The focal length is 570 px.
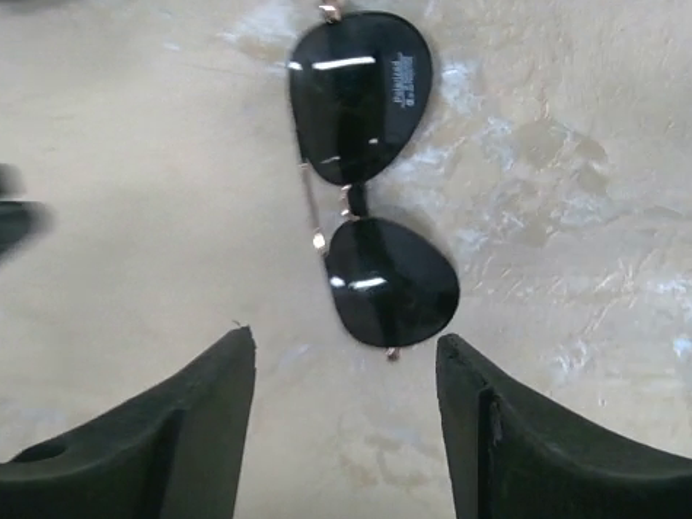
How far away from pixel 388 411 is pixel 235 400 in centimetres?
16.4

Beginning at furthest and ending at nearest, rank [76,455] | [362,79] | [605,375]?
[605,375] > [362,79] > [76,455]

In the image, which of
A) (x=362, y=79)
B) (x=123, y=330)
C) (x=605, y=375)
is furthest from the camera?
(x=123, y=330)

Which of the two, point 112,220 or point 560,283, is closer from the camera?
point 560,283

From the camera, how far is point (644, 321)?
0.760 ft

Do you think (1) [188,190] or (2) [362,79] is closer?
(2) [362,79]

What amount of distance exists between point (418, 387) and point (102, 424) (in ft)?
0.66

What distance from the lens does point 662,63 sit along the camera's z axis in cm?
20.1

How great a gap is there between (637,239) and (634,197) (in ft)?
0.06

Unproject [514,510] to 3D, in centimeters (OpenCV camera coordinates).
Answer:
(2.5, 3.7, 8.2)

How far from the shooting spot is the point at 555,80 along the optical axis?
0.21m

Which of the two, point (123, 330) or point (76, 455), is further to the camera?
point (123, 330)

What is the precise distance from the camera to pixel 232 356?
0.14m

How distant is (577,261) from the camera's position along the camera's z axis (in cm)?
23.2

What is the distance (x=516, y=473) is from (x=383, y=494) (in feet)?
0.79

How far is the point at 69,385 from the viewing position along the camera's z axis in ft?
1.14

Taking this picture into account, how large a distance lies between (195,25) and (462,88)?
4.58 inches

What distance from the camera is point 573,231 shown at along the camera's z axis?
0.751 feet

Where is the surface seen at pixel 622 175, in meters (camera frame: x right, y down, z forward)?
(0.105, -0.032, 0.216)

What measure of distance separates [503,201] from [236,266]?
5.12 inches

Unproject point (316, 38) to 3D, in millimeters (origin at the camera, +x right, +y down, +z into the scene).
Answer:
(-11, -82, 217)

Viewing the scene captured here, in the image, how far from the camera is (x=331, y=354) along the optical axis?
11.13 inches

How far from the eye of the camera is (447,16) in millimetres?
217
